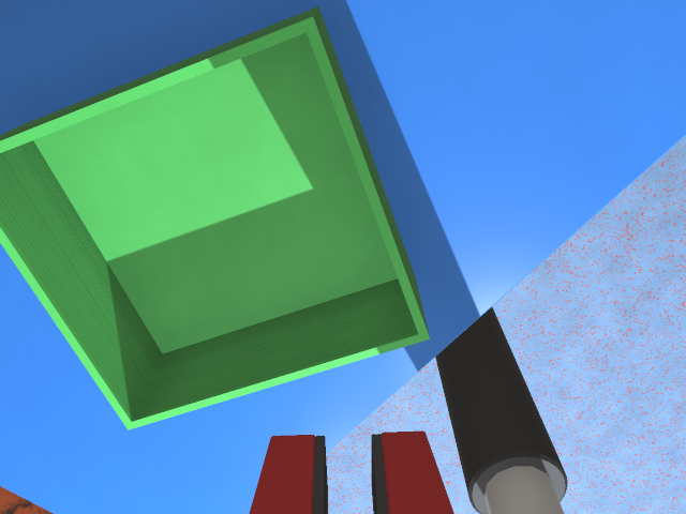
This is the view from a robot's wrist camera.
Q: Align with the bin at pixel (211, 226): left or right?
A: left
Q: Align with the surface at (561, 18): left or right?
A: right
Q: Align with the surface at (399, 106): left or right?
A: right
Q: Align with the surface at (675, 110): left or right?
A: right
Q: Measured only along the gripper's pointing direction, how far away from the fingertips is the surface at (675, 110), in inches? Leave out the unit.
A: 13.3
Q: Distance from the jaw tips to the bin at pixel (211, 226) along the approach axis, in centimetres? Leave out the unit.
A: 33.6
